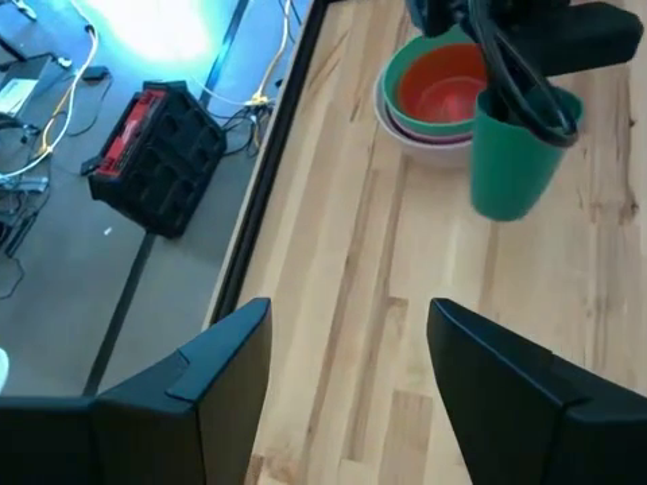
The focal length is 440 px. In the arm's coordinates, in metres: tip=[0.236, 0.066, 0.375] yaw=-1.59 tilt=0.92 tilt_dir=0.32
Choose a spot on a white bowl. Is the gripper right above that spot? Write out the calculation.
White bowl: at (448, 155)
Where the gripper would land: (480, 443)
Offset right in the image ≈ 0.025 m (measured parallel to the ground, though from here the point appears left of the landing spot)
Offset up in the image ≈ 0.282 m
Image right, in the arm's axes = (cos(yaw), sin(yaw)) = (cos(-1.59), sin(-1.59)) = (-0.019, -1.000)
Image up, in the arm's axes = (-sin(yaw), cos(yaw)) = (1.000, -0.019)
Move = offset right × image right + offset up × image up = 0.025 × (-0.019, -1.000) + 0.282 × (1.000, -0.019) = (0.282, -0.030) m
Goal = tip + move = (0.236, 0.066) + (0.282, -0.030) = (0.518, 0.036) m
Length of the move = √(0.282² + (-0.030)²) = 0.284 m
Lined up (within 0.02 m)? 0.284 ≥ 0.02, so no
